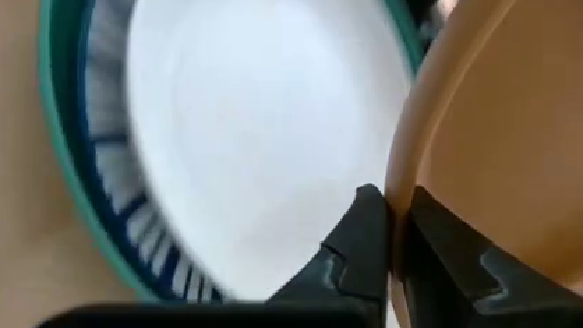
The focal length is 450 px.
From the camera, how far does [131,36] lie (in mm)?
160

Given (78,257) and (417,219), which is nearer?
(417,219)

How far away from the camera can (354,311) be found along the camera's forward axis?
38mm

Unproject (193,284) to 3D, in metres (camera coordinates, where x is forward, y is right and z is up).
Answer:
(0.172, -0.035, -0.043)

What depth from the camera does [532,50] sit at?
98 mm

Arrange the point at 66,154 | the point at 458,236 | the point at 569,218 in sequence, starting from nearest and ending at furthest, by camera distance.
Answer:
the point at 458,236 < the point at 569,218 < the point at 66,154

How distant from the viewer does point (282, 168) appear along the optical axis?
8.48 inches

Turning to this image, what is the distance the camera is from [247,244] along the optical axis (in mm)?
193

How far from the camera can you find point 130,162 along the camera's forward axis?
0.157 meters

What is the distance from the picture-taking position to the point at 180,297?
168mm

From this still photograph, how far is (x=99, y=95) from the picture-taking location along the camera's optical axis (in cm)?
15.1

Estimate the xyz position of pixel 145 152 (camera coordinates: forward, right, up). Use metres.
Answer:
(0.158, -0.048, 0.004)

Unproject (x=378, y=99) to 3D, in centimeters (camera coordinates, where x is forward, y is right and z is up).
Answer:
(27.2, 5.4, 3.9)

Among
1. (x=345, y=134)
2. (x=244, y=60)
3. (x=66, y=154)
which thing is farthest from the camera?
(x=345, y=134)

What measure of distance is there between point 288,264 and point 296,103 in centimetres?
7.8

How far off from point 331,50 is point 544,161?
0.507ft

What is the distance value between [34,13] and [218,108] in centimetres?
7.5

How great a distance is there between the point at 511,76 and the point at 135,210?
0.404 feet

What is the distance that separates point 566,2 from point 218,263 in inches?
5.60

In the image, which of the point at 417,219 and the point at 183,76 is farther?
the point at 183,76

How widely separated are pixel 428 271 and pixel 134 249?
11.3cm

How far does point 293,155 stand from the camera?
222 millimetres

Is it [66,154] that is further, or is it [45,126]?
[45,126]
